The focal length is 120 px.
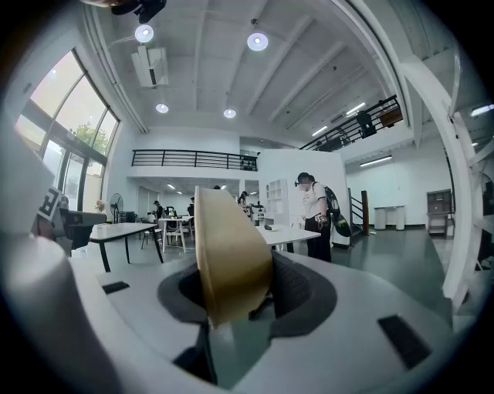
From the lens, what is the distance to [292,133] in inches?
256.08

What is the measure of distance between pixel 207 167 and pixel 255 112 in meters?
3.961

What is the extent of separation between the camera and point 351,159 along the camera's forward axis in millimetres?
2831

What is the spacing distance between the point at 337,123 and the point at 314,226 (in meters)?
6.841

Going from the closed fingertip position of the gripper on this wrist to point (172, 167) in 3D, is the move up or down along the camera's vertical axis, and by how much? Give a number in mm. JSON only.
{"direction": "up", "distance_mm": 1204}

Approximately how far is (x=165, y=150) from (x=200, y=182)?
2.297 meters

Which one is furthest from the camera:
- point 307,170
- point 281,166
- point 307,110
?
point 307,110

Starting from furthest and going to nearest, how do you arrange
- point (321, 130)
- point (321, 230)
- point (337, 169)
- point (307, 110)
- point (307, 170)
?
point (321, 130) > point (307, 110) > point (307, 170) > point (337, 169) > point (321, 230)

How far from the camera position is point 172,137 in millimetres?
4381

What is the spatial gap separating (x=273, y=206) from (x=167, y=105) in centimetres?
640.2

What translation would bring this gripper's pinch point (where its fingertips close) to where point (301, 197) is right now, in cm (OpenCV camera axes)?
(148.2, -2.4, 288.9)

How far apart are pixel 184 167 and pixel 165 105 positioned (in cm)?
253.0

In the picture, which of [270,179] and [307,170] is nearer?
[307,170]

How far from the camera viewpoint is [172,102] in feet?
12.529

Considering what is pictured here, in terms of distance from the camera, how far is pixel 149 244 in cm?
223.5

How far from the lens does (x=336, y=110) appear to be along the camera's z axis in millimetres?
4353

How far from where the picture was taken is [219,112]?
512.0 centimetres

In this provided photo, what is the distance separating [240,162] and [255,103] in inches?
120.37

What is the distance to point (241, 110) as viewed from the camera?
531.2 cm

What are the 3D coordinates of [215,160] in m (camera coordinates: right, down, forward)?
(-1.397, -1.572, 4.982)

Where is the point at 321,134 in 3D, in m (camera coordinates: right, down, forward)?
(4.596, -3.803, 5.998)

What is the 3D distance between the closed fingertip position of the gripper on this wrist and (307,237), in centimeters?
78.8

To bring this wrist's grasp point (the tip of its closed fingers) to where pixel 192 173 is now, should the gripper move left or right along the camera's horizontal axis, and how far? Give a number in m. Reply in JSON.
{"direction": "left", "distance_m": 2.210}

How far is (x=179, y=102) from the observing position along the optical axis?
393.3 cm

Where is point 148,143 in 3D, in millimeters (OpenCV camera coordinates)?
(-4348, -2274, 3990)

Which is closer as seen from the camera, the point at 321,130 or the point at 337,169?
the point at 337,169

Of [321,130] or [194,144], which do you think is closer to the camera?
[194,144]
